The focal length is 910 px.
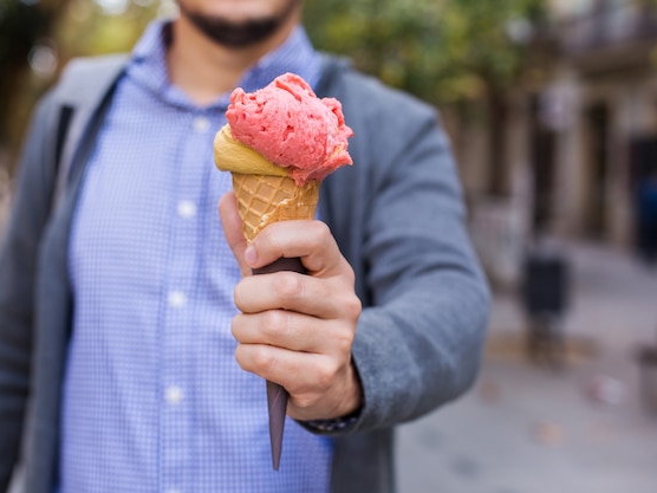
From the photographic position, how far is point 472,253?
1884 millimetres

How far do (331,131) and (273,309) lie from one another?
11.4 inches

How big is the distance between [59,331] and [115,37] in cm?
3462

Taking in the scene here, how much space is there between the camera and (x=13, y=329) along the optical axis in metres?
2.19

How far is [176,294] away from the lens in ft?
5.97

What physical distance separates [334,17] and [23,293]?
28.4 feet

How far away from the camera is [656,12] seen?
20.6m

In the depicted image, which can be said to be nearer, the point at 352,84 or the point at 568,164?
the point at 352,84

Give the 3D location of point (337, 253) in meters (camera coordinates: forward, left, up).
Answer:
(1.30, -0.01, -0.01)

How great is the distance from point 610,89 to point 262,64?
80.5 feet

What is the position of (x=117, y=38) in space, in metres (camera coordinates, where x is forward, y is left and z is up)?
(34.63, 8.09, 7.98)

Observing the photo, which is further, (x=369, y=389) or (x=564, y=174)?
(x=564, y=174)

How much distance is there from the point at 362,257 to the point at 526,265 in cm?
830

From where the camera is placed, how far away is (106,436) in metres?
1.85

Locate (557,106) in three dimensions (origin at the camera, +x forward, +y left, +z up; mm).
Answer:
(18039, -4542, 2770)

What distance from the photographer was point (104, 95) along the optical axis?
2051mm

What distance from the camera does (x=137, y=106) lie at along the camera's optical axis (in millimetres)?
2063

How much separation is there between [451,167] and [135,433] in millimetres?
892

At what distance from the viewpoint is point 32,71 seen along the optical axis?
2889 cm

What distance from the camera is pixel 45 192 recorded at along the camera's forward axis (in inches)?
83.3

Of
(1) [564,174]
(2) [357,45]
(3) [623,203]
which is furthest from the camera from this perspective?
(1) [564,174]

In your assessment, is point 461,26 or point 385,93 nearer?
point 385,93

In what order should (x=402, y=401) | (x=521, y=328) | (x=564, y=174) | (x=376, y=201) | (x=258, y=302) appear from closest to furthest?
1. (x=258, y=302)
2. (x=402, y=401)
3. (x=376, y=201)
4. (x=521, y=328)
5. (x=564, y=174)
